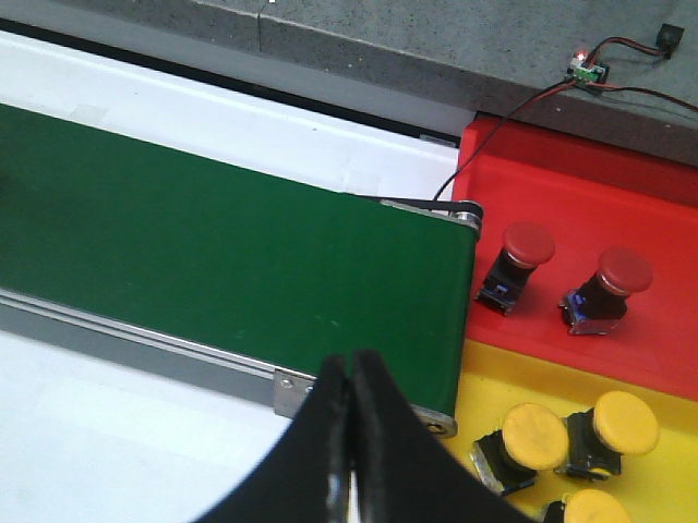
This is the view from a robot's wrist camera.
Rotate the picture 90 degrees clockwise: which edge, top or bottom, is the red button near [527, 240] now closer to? bottom
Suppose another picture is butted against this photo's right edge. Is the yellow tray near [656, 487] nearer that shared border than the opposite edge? yes
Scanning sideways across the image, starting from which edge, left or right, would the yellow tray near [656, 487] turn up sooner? right
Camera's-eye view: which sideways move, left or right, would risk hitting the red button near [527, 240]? right
